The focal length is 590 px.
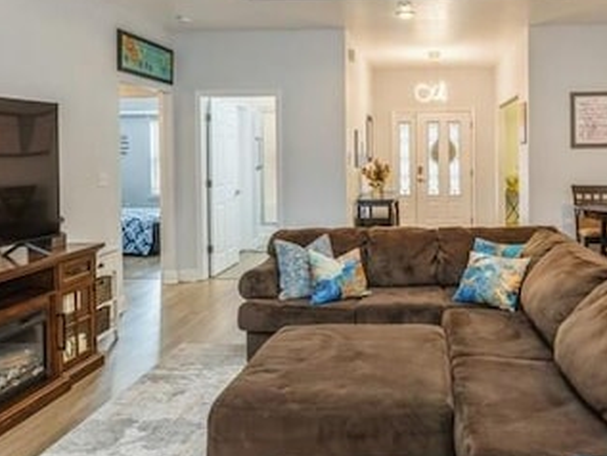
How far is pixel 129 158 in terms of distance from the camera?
1051cm

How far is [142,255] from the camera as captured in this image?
8.12 metres

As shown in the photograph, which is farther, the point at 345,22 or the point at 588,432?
the point at 345,22

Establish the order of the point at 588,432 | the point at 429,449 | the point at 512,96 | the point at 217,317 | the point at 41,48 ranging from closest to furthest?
the point at 588,432 < the point at 429,449 < the point at 41,48 < the point at 217,317 < the point at 512,96

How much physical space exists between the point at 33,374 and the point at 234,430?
1716mm

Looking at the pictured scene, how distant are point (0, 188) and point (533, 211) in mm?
4533

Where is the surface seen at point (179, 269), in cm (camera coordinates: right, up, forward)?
(-124, -40, 649)

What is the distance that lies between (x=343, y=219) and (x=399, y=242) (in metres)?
2.22

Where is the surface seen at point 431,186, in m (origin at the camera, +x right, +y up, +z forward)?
(2.09, 0.66, 9.23)

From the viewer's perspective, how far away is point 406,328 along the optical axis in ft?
9.74

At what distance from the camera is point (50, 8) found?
4337 millimetres

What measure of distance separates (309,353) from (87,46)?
330cm

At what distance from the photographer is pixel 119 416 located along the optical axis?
3249 millimetres

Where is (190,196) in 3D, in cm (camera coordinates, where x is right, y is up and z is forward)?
(-113, 35, 640)

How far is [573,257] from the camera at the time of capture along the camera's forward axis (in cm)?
281

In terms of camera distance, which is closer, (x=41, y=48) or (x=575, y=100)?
(x=41, y=48)

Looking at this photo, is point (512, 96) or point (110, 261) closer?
point (110, 261)

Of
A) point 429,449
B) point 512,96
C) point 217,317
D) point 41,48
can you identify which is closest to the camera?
point 429,449

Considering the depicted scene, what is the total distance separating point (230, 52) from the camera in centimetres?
614

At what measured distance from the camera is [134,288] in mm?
6353

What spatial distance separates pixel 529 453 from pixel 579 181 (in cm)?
452

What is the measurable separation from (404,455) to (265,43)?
479 cm

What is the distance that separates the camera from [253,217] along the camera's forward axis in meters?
8.46
